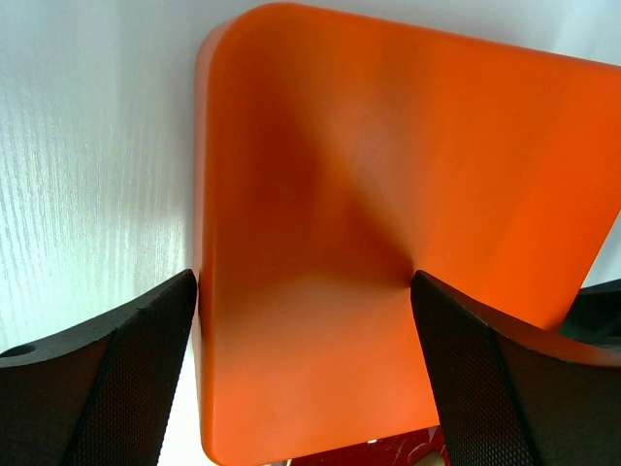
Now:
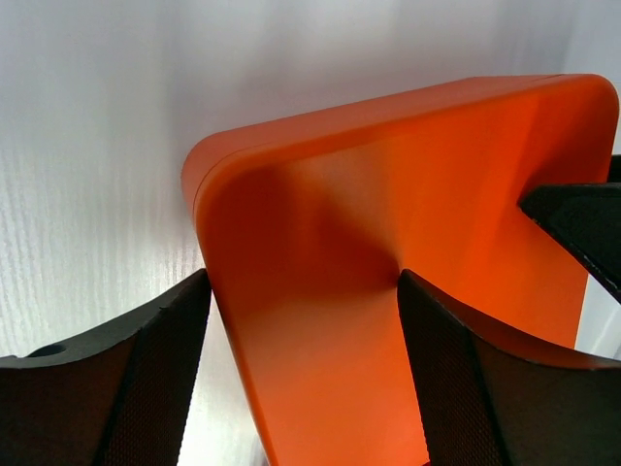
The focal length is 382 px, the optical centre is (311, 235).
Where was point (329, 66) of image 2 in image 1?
hidden
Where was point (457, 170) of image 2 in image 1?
[501, 135]
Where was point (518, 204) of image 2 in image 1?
moved
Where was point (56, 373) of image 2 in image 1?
on the gripper
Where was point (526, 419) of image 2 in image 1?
on the gripper
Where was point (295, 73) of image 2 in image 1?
hidden
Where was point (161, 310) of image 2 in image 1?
on the gripper
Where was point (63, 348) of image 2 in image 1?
on the gripper
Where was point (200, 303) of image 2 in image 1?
on the gripper
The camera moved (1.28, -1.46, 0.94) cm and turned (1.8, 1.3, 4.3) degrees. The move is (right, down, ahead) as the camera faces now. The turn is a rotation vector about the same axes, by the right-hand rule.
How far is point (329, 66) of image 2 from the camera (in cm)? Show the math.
In image 1: hidden, so can't triangulate
Depth by eye ≈ 16.7 cm
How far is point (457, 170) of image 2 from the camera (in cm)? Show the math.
In image 1: (501, 135)
Lens distortion: small
Without the rotation = (501, 135) rotated by (-1.8, -1.3, -4.3) degrees = (481, 135)
Disparity in y = 135 − 170 = -35 px
Pixels from centre = 135 − 235 = -100 px
Depth = (focal length × move down − pixels from centre × move ahead) / disparity = (382 × (-1.46) − (-100) × 0.94) / (-35) = (-557.72 − (-94)) / (-35) = -463.72 / (-35) = 13.2 cm
